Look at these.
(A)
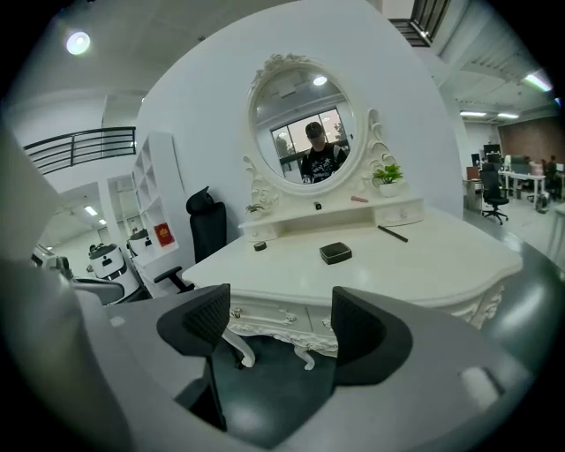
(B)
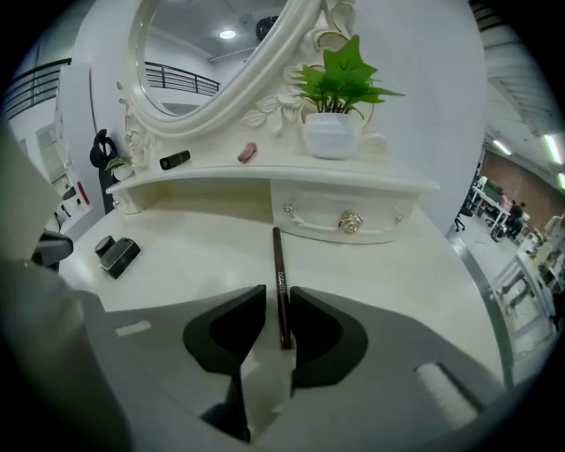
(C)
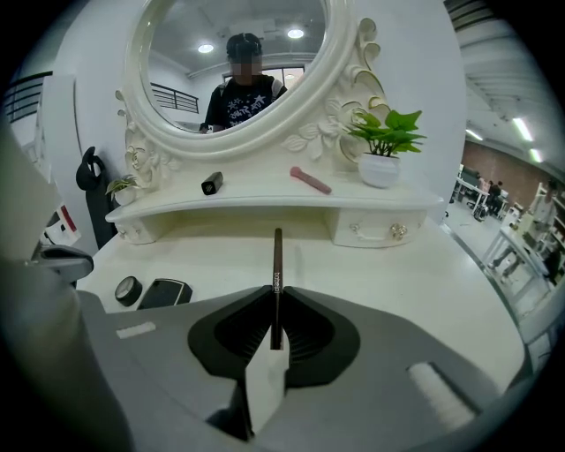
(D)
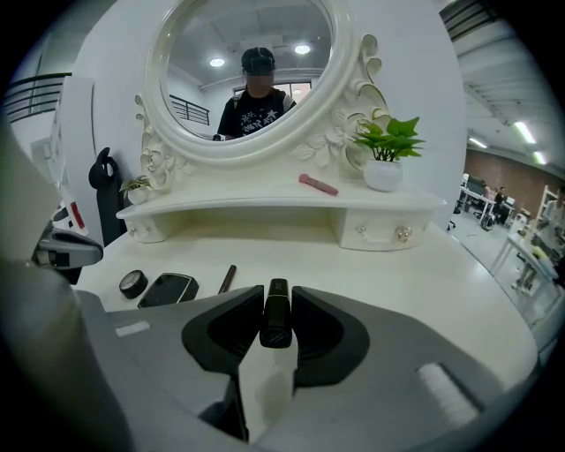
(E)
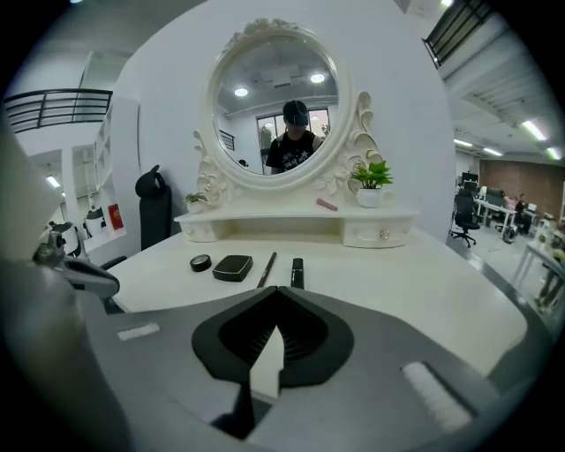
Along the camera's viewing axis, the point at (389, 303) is fourteen centimetres out.
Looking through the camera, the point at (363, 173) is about twenty-seven centimetres away.
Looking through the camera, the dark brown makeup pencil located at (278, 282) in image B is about twelve centimetres away.
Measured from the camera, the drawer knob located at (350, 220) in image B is twelve centimetres away.
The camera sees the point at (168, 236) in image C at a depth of twenty-six centimetres.
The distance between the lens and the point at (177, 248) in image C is twenty-two centimetres.
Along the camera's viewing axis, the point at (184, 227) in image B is twenty centimetres out.
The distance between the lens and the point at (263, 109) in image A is fifty-five centimetres.
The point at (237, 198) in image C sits seventeen centimetres from the camera.
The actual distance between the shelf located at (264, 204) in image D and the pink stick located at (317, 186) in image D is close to eight centimetres.
